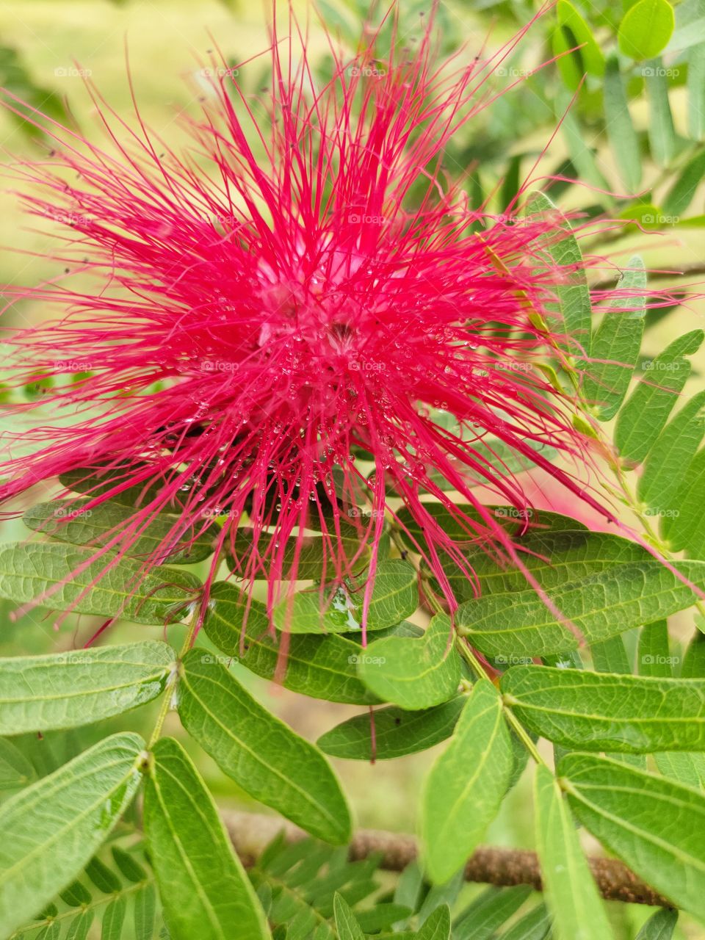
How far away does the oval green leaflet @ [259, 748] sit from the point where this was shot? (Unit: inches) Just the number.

4.4

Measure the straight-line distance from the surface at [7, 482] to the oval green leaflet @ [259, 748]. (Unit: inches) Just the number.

1.9

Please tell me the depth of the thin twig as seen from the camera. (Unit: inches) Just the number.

6.6

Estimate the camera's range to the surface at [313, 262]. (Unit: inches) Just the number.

5.5

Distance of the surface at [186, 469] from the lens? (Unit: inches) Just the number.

5.2

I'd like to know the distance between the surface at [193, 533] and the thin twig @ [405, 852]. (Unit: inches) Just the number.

2.5

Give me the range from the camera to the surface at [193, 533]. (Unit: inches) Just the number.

5.2

